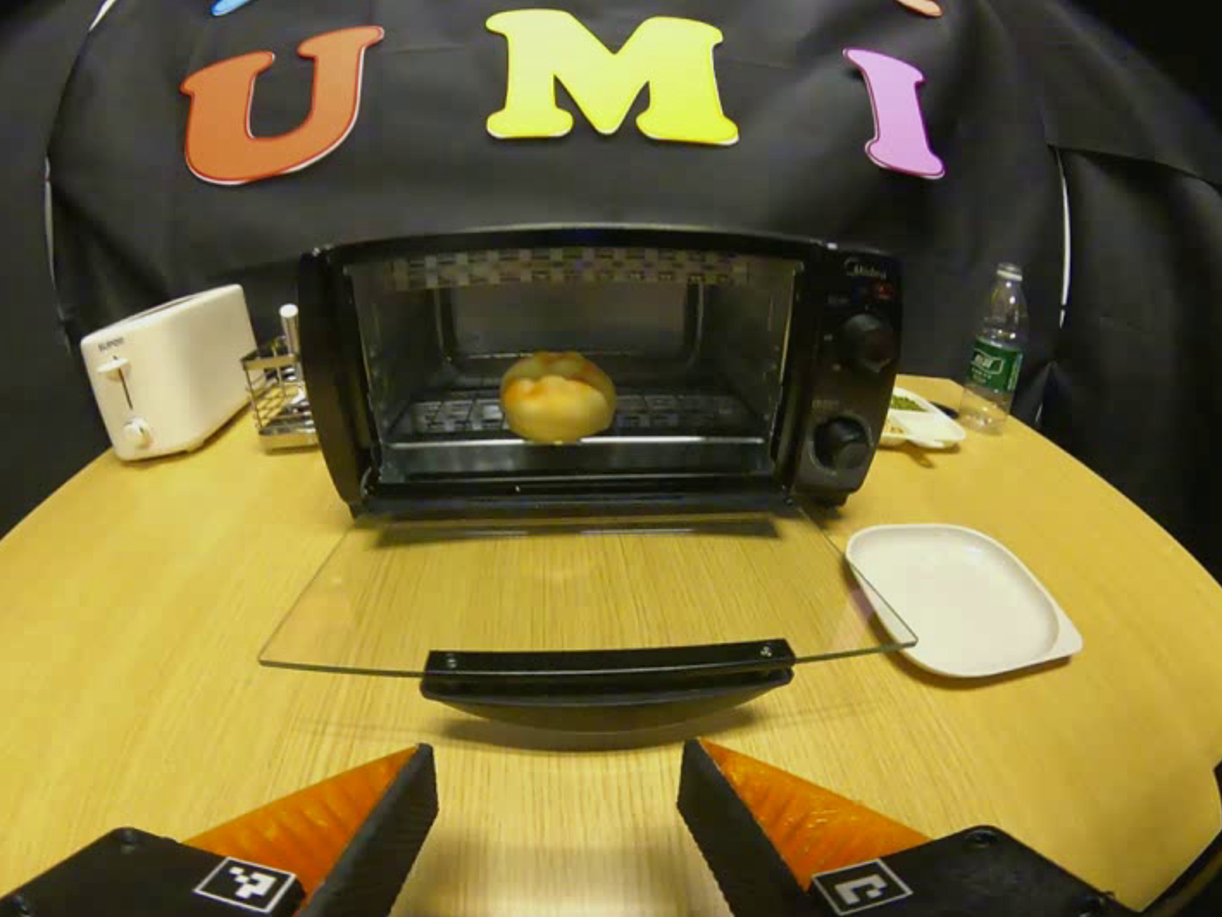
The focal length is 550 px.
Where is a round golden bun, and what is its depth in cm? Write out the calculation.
Location: (557, 395)
Opposite edges: (500, 398), (616, 398)
Size in pixels = 616 - 500 = 116 px
Physical size ≈ 6.3 cm
Depth = focal length * physical size / size in pixels = 550 * 6.3 / 116 = 29.9 cm
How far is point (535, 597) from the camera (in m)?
0.28
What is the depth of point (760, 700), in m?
0.22
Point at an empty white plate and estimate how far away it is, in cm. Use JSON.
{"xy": [964, 598], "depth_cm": 25.3}
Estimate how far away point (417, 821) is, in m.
0.12
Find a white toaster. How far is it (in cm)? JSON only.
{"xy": [166, 368], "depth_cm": 37.1}
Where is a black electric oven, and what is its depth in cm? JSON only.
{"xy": [852, 338], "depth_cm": 24.5}
